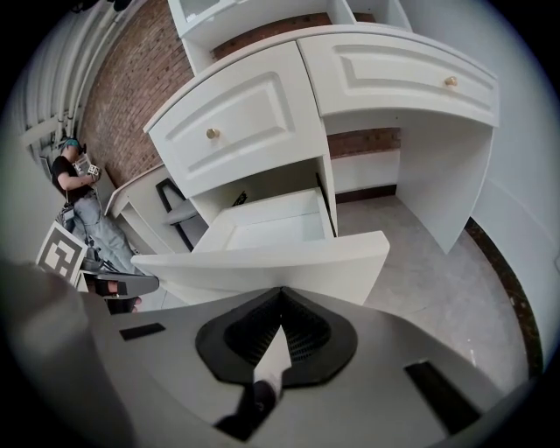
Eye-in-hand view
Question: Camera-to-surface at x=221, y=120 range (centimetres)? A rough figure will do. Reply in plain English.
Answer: The depth at the surface at x=221, y=120 is 20 cm.

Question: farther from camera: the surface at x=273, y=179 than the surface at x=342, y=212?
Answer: no

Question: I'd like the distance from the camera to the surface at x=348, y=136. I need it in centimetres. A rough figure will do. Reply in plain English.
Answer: The surface at x=348, y=136 lies at roughly 71 cm from the camera.

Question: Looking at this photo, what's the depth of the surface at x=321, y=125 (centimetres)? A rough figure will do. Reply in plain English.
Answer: From the lens, the surface at x=321, y=125 is about 20 cm away.

